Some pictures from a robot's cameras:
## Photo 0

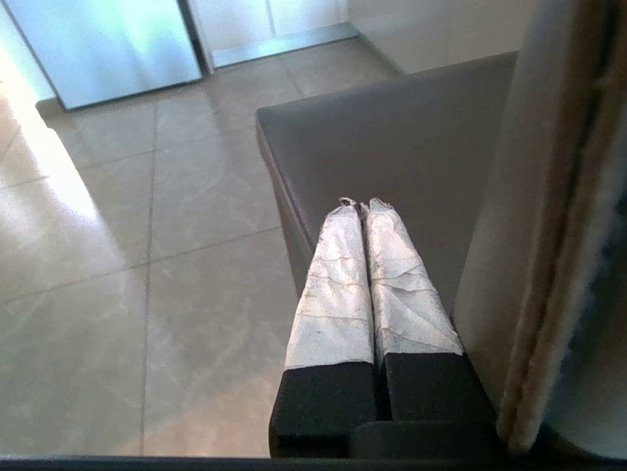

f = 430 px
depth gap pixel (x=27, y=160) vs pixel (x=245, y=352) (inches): 28.9
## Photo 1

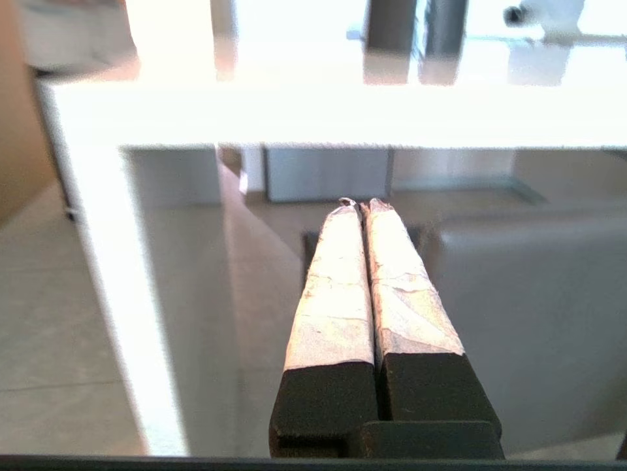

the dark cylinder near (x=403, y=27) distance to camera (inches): 21.1
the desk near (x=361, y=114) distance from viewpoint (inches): 11.6
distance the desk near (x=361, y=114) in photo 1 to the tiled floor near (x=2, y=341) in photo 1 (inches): 57.2
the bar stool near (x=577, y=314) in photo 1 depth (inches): 12.3
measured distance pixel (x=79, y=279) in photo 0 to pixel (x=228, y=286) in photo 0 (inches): 16.5
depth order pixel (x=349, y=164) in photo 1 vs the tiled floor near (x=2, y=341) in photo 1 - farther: pixel (x=349, y=164) in photo 1
